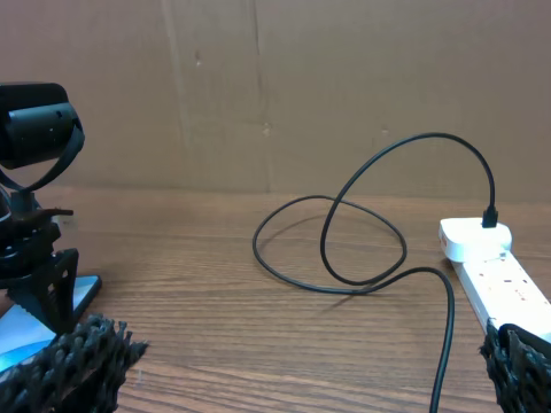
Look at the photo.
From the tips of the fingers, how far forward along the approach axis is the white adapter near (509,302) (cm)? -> 20.2 centimeters.
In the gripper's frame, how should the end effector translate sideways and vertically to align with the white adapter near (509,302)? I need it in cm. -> 17.9 centimeters right / 15.2 centimeters down.
